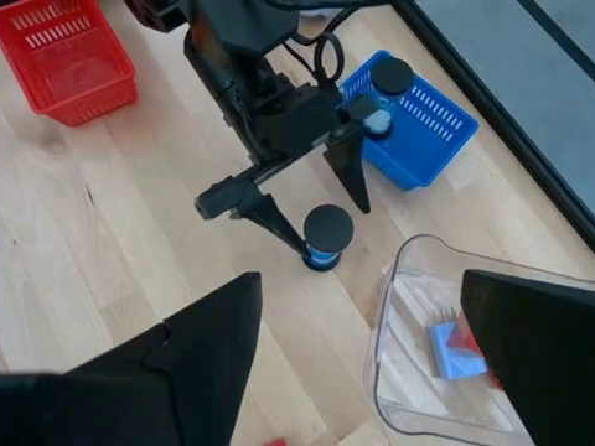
**What about the black spool at (392, 76), within 600 mm of the jaw tips?**
yes

